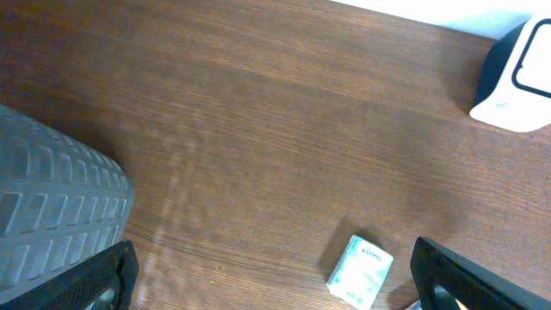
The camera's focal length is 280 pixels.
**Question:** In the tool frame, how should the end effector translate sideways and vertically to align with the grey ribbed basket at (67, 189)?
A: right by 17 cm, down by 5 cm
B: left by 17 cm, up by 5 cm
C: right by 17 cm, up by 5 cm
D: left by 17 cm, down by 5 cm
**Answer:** D: left by 17 cm, down by 5 cm

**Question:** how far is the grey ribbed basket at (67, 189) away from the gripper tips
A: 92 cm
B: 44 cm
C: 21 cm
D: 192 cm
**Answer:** C: 21 cm

